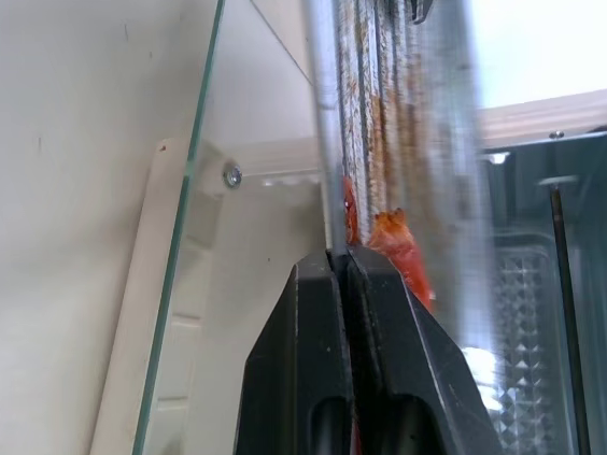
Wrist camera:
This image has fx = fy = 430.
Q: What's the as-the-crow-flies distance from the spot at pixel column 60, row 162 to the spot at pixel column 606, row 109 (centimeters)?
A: About 26.7 cm.
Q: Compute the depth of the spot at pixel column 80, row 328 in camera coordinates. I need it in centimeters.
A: About 17.2 cm.
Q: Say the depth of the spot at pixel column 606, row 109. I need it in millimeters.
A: About 220 mm.
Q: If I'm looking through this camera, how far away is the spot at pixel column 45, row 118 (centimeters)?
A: About 17.0 cm.
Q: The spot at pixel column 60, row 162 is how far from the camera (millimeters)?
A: About 173 mm.
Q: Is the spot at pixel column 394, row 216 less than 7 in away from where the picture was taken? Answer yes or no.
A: Yes.
